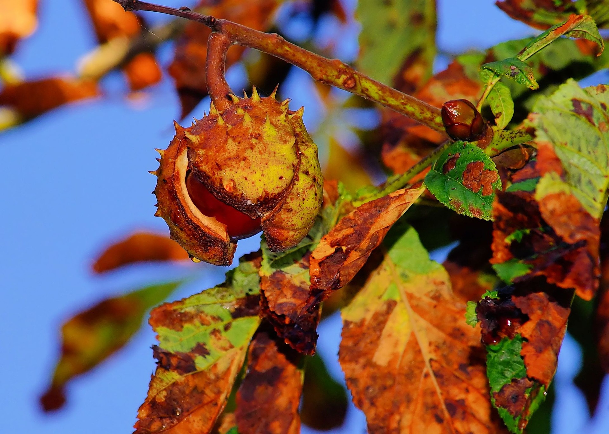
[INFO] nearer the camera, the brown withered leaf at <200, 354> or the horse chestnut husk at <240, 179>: the horse chestnut husk
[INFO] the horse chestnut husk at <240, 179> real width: 4.7 centimetres
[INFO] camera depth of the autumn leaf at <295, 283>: 30.6 centimetres
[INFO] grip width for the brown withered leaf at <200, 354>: 3.3 centimetres
